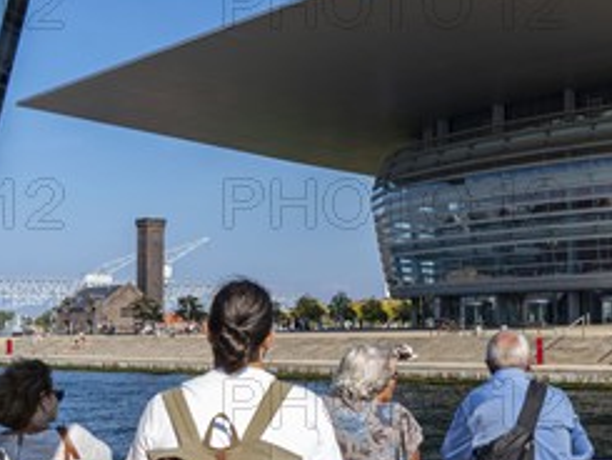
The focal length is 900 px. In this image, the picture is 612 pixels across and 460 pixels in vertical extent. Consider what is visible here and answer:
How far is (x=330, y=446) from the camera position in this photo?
204 cm

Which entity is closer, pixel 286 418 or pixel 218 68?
pixel 286 418

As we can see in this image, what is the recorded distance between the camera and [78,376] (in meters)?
53.7

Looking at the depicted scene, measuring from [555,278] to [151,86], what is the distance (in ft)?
84.6

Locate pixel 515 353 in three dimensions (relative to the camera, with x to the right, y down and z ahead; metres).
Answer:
(0.75, 0.44, 3.17)

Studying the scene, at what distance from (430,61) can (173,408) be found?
157ft

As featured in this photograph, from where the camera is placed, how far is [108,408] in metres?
30.4

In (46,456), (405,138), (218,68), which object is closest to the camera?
(46,456)

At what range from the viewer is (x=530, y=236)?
48860 mm

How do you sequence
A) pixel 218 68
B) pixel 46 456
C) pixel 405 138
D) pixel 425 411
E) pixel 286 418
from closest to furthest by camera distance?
1. pixel 286 418
2. pixel 46 456
3. pixel 425 411
4. pixel 218 68
5. pixel 405 138

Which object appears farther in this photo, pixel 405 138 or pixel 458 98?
pixel 405 138

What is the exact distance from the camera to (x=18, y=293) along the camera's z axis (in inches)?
3359

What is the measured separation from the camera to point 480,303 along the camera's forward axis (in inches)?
2082

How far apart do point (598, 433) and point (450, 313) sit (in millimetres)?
37381

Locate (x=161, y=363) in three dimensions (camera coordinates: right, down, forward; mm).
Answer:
(-7972, 7618, 53217)

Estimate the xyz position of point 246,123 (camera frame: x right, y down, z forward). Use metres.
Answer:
(-3.70, -6.95, 61.66)

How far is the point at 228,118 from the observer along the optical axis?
60.8m

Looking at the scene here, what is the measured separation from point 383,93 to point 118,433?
117 ft

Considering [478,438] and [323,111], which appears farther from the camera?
[323,111]

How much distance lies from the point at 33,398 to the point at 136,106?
56651mm

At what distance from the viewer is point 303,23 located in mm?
45389

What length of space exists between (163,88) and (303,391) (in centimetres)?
5466

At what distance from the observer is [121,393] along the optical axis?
37576mm
